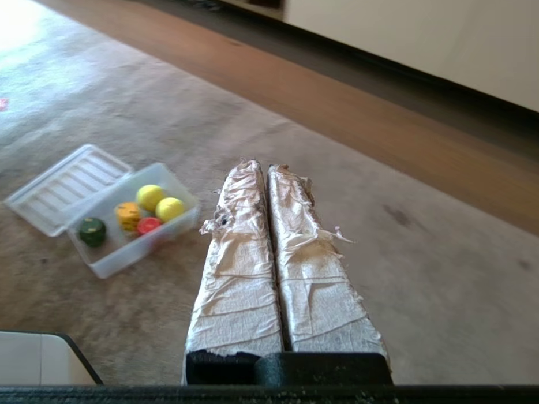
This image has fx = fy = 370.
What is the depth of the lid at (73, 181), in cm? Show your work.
Physical size: about 27.4 cm
Edges: (27, 221), (107, 153)
Apparent size = sqrt((107 - 27)^2 + (221 - 153)^2) = 105 px
Distance = focal length * physical size / apparent size = 370 * 27.4 / 105 = 96.6 cm
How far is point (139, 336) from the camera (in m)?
0.727
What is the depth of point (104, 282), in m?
0.800
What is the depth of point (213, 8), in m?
1.724
